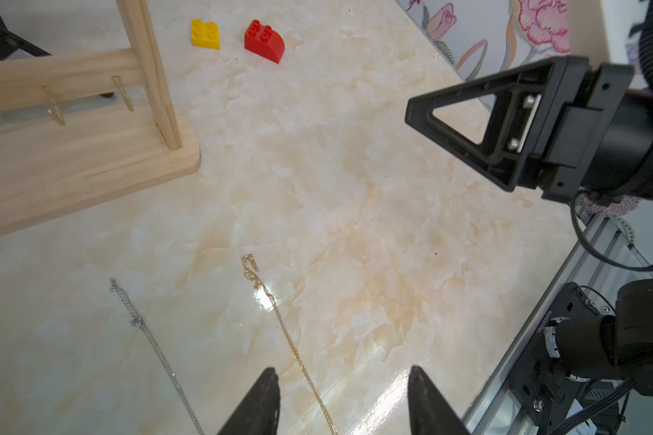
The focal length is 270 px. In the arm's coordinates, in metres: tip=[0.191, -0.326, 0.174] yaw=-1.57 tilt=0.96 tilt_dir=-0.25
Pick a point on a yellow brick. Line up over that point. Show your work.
Yellow brick: pixel (204, 30)
Spot straight below the gripper: (284, 374)
Error right in the picture ≈ -0.136 m
Error up in the picture ≈ 0.367 m
Picture right, in the arm's axes = (cos(yaw), sin(yaw)) = (cos(-1.57), sin(-1.57)) = (0.001, -1.000)
Picture up, in the arm's axes = (-sin(yaw), cos(yaw)) = (1.000, 0.001)
Move = error right × picture right + error up × picture up = -0.136 × (0.001, -1.000) + 0.367 × (1.000, 0.001) = (0.367, 0.136) m
Goal = tip + move = (0.191, -0.326) + (0.367, 0.136) = (0.558, -0.190) m
Distance to move = √(0.367² + 0.136²) = 0.391 m
Lined up to begin with (within 0.02 m)? 0.391 ≥ 0.02, so no
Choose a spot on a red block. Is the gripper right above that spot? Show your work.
Red block: pixel (265, 42)
Spot straight below the gripper: (284, 374)
Error right in the picture ≈ -0.062 m
Error up in the picture ≈ 0.370 m
Picture right, in the arm's axes = (cos(yaw), sin(yaw)) = (cos(-1.57), sin(-1.57)) = (0.001, -1.000)
Picture up, in the arm's axes = (-sin(yaw), cos(yaw)) = (1.000, 0.001)
Move = error right × picture right + error up × picture up = -0.062 × (0.001, -1.000) + 0.370 × (1.000, 0.001) = (0.370, 0.062) m
Goal = tip + move = (0.191, -0.326) + (0.370, 0.062) = (0.561, -0.264) m
Distance to move = √(0.370² + 0.062²) = 0.375 m
Lined up (within 0.02 m)? 0.375 ≥ 0.02, so no
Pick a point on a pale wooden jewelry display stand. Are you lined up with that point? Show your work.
Pale wooden jewelry display stand: pixel (43, 169)
Spot straight below the gripper: (284, 374)
Error right in the picture ≈ -0.215 m
Error up in the picture ≈ 0.147 m
Picture right, in the arm's axes = (cos(yaw), sin(yaw)) = (cos(-1.57), sin(-1.57)) = (0.001, -1.000)
Picture up, in the arm's axes = (-sin(yaw), cos(yaw)) = (1.000, 0.001)
Move = error right × picture right + error up × picture up = -0.215 × (0.001, -1.000) + 0.147 × (1.000, 0.001) = (0.147, 0.215) m
Goal = tip + move = (0.191, -0.326) + (0.147, 0.215) = (0.338, -0.111) m
Distance to move = √(0.147² + 0.215²) = 0.260 m
Lined up (within 0.02 m)? 0.260 ≥ 0.02, so no
